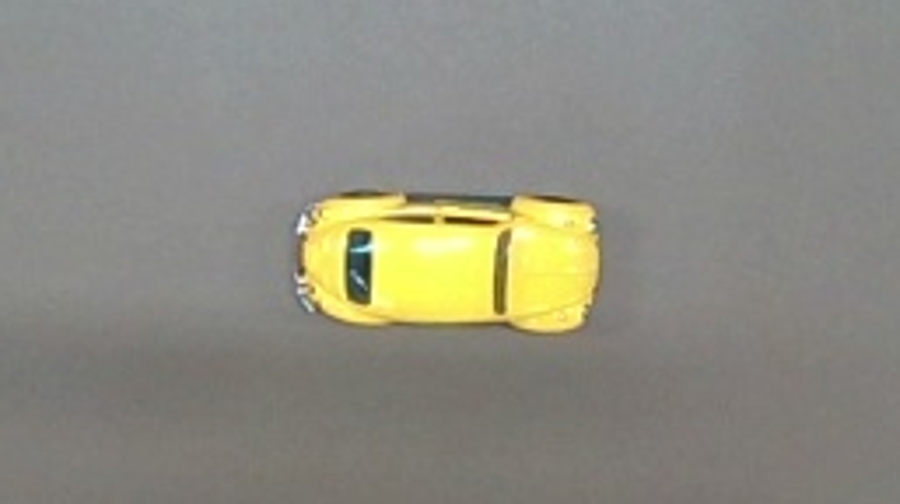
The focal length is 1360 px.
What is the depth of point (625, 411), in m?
0.521
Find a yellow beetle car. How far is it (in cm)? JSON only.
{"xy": [383, 260], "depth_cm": 47.0}
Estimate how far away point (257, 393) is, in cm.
51.5
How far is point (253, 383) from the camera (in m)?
0.514
